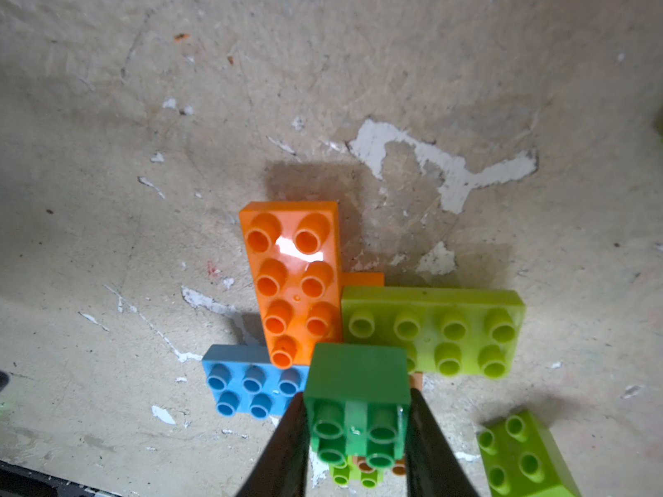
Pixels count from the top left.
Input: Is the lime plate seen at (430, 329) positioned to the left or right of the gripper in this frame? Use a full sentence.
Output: The side of the gripper that the lime plate seen at (430, 329) is on is the right.
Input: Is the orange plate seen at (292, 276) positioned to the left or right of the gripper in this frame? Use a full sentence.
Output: The side of the gripper that the orange plate seen at (292, 276) is on is the left.
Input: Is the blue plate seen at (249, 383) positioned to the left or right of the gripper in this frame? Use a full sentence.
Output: The side of the gripper that the blue plate seen at (249, 383) is on is the left.
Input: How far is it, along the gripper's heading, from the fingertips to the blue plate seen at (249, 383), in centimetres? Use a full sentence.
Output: The remaining forward travel before the fingers are even with the blue plate seen at (249, 383) is 2.1 centimetres.
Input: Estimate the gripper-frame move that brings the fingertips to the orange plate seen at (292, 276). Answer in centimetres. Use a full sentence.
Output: The gripper should go 2.2 centimetres to the left, 3.6 centimetres up and 2.0 centimetres forward.
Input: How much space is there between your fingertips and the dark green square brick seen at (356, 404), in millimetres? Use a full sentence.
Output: The distance from the fingertips to the dark green square brick seen at (356, 404) is 14 millimetres.
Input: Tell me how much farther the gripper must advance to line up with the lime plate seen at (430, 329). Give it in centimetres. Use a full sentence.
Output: The axial distance from the jaws to the lime plate seen at (430, 329) is 1.5 centimetres.
